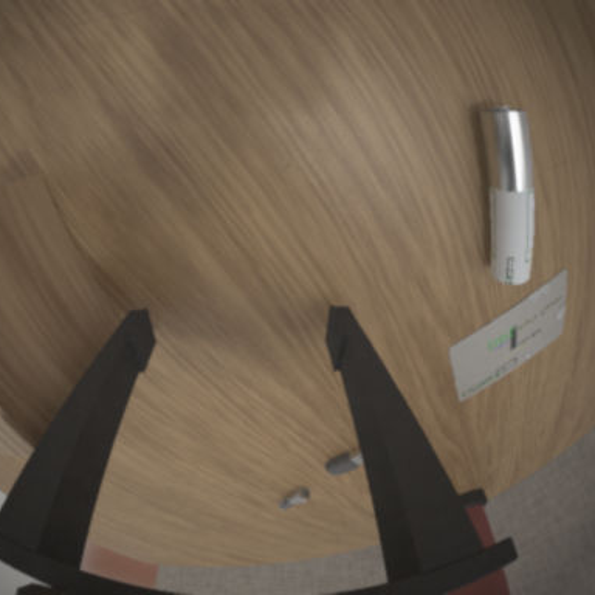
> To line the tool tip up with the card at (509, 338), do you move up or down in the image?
down
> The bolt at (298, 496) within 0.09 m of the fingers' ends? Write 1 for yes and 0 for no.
0
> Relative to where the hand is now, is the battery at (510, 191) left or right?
right
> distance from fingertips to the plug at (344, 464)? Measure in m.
about 0.123 m
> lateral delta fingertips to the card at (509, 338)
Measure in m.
right 0.142 m
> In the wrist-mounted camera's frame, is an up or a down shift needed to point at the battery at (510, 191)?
up
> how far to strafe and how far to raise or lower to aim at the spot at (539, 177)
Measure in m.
right 0.126 m; up 0.067 m
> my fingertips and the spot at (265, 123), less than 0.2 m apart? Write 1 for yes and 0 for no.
1
